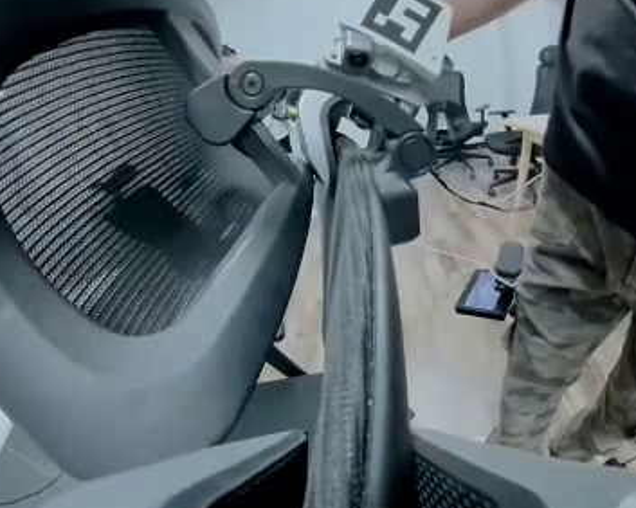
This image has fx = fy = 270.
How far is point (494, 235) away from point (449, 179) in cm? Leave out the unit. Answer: 106.3
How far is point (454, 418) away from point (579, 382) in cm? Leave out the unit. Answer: 53.2
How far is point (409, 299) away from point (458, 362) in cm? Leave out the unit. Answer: 45.5
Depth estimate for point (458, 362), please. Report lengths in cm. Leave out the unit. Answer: 99.6
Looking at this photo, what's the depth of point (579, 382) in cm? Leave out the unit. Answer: 70.3
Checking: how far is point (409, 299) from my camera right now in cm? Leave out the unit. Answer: 138.7
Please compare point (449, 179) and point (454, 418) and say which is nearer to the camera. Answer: point (454, 418)
